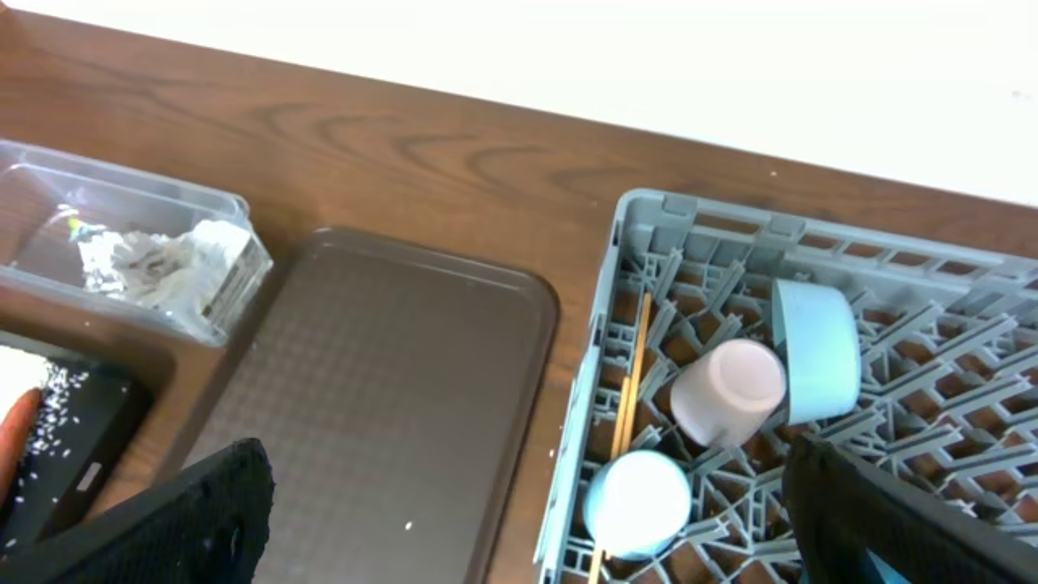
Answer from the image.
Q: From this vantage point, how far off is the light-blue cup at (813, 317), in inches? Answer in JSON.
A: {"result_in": 15.0}
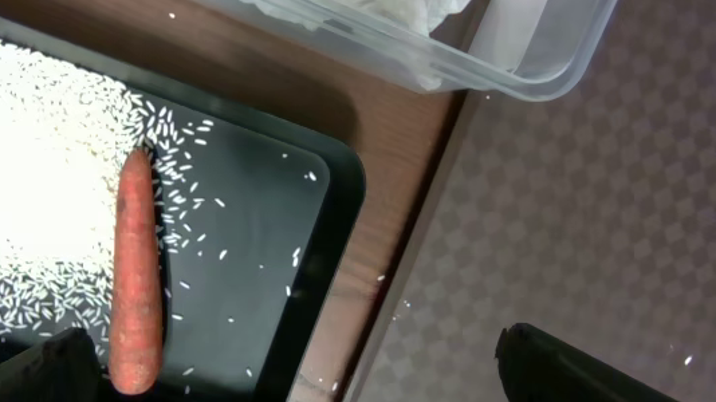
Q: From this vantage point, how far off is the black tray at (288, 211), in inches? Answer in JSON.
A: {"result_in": 10.0}
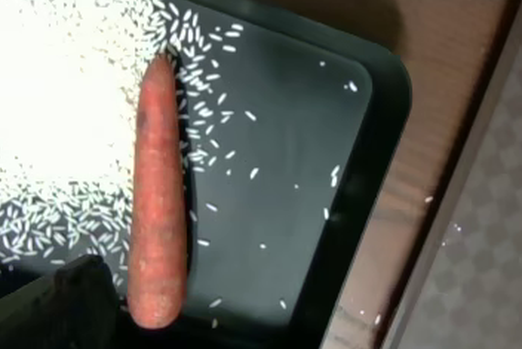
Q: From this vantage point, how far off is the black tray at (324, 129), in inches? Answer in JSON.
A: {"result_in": 10.0}
